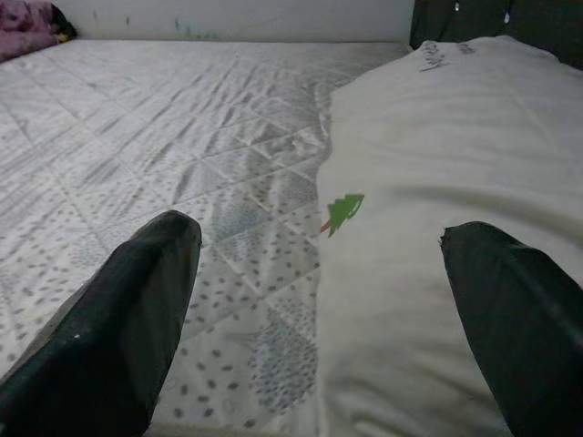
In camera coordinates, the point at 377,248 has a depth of 26.8 cm.
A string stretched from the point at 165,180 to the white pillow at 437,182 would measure 42.1 cm.
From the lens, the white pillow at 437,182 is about 27.2 cm away.
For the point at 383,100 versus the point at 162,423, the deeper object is the point at 383,100.
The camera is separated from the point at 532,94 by 32.6 cm.
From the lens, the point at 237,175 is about 58.3 cm away.
